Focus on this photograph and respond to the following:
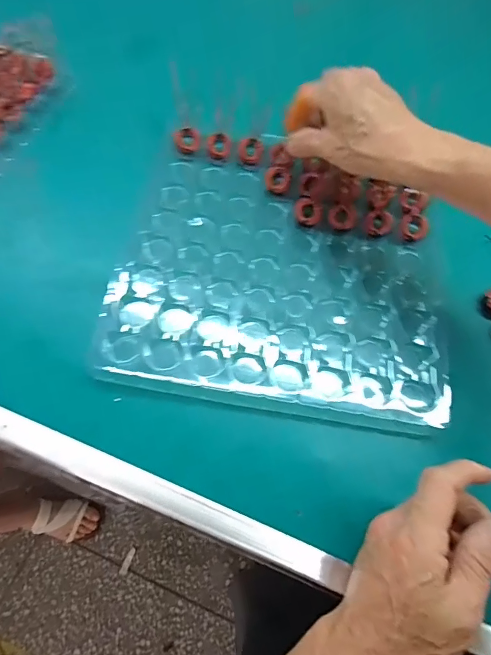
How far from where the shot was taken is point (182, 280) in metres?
0.36

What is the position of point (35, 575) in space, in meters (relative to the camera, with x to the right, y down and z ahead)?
(-0.455, 0.539, 0.871)

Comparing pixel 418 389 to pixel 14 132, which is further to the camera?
pixel 14 132

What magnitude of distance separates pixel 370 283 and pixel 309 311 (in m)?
0.06

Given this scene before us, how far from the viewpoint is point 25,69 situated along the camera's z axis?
0.44 meters

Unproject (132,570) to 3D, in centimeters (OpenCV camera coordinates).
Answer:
(-24.8, 53.3, 88.2)

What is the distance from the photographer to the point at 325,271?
14.57 inches

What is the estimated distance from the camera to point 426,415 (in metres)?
0.31

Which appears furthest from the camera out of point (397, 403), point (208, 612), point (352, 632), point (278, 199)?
point (208, 612)

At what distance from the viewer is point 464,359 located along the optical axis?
14.19 inches

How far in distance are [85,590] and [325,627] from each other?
82.1cm

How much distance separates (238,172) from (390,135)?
0.17 m

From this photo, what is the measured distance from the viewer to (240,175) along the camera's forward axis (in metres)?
0.41

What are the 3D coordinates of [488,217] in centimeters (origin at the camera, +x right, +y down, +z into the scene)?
(16.9, -7.6, 27.9)

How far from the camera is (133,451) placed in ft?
1.00

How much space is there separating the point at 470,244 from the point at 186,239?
0.869 ft

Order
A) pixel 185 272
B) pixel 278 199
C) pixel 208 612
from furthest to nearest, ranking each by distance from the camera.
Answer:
1. pixel 208 612
2. pixel 278 199
3. pixel 185 272

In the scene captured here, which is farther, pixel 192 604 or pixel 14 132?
pixel 192 604

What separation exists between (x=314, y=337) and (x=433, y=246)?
0.15m

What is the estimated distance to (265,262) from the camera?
1.237 feet

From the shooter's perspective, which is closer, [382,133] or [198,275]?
[382,133]

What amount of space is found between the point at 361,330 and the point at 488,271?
0.14m

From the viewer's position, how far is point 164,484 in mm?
295
